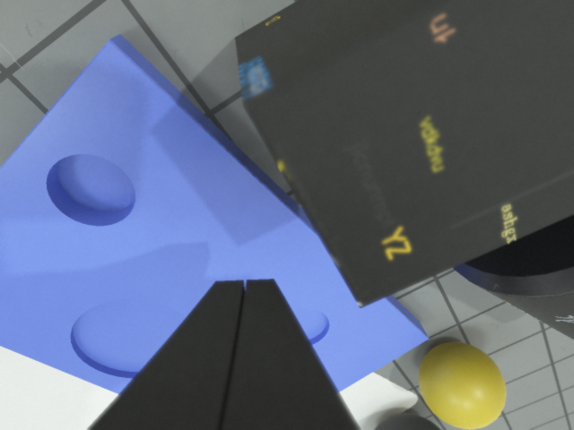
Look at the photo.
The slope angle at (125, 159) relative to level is 0°.
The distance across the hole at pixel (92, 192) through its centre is 0.027 m.
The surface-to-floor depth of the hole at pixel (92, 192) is 0.010 m.
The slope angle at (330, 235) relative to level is 0°.
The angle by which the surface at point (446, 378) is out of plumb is 13°.
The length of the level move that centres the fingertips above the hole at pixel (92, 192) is 0.049 m.
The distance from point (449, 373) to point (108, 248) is 0.170 m.
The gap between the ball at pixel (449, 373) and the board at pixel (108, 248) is 0.015 m.
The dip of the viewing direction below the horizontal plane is 56°.
